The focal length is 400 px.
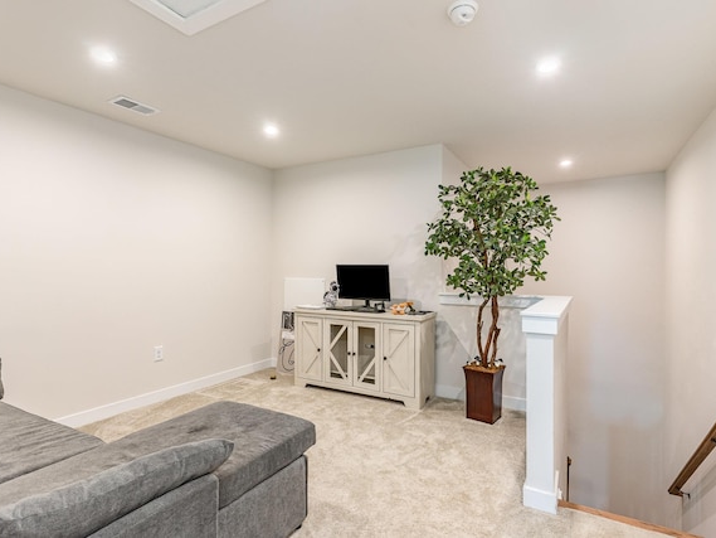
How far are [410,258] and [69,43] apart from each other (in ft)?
9.95

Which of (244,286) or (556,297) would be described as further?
(244,286)

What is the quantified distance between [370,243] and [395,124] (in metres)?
1.34

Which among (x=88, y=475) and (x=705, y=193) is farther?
(x=705, y=193)

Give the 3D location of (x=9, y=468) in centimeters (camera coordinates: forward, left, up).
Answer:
(155, 134, -77)

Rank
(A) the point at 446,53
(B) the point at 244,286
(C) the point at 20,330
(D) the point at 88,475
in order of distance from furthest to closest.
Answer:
(B) the point at 244,286, (C) the point at 20,330, (A) the point at 446,53, (D) the point at 88,475

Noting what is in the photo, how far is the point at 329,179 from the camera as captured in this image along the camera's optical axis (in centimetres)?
459

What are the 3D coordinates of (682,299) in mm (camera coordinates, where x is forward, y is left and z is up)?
(3690, -3057, -284)

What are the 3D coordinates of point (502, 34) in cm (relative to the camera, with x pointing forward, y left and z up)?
(208, -76, 123)

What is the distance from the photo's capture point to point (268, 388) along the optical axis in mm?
4065

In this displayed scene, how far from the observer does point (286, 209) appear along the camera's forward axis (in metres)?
4.92

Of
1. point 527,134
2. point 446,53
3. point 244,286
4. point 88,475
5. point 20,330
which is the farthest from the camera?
point 244,286

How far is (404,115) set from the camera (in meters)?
3.19

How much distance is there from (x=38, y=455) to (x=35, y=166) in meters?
2.22

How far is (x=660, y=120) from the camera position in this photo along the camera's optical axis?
3152mm

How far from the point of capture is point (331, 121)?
3.35m

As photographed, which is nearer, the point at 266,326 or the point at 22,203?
the point at 22,203

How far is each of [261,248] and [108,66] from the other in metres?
2.61

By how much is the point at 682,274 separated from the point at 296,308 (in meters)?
3.78

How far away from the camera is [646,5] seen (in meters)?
1.83

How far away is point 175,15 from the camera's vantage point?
1.97 meters

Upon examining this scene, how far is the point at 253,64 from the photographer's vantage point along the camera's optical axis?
2445 millimetres

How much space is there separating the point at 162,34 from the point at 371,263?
8.99ft
